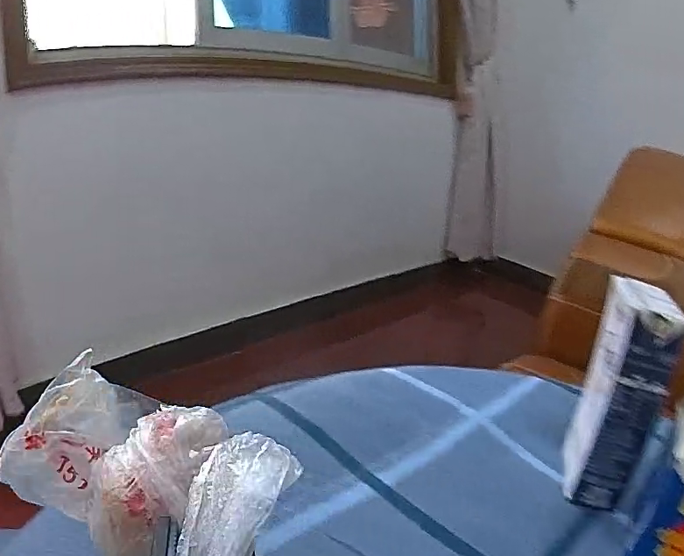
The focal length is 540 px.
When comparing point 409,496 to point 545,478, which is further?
point 545,478

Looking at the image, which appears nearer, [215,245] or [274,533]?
[274,533]

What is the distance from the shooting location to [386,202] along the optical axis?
214.2 cm

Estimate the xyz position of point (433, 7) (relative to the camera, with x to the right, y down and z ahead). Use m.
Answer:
(0.478, -1.211, 2.197)

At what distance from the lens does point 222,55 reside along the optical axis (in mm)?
1415

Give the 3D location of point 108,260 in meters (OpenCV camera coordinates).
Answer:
(-0.595, -0.060, 1.305)

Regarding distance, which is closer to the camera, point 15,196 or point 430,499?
point 430,499

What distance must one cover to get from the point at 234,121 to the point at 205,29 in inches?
11.44

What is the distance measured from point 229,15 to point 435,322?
1359mm

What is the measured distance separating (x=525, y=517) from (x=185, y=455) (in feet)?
0.79

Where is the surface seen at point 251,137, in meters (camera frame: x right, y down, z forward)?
(-0.248, -0.423, 1.567)

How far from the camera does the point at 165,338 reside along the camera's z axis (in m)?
1.51

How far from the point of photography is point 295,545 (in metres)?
0.24

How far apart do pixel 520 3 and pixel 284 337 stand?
75.78 inches

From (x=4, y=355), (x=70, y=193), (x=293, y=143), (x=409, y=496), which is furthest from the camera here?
(x=293, y=143)

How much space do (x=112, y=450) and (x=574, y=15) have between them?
2696 mm

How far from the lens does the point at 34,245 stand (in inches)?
44.68

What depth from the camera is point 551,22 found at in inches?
87.14

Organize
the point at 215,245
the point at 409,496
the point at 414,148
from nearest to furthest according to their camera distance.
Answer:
1. the point at 409,496
2. the point at 215,245
3. the point at 414,148

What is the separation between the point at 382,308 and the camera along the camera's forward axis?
2.24m

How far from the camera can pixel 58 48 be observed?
42.93 inches

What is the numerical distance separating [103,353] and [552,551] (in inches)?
53.01

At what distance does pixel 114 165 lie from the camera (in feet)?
4.11
